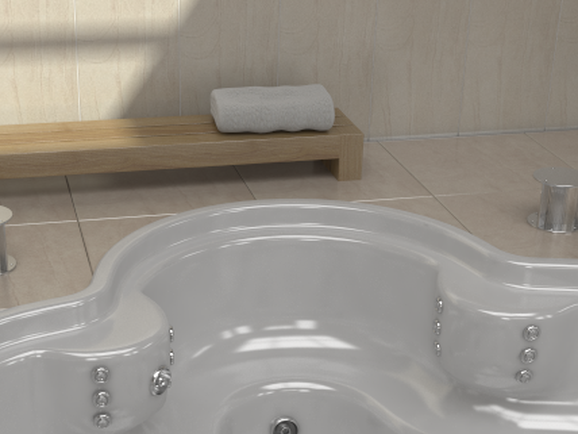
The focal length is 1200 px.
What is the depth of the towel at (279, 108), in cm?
346.0
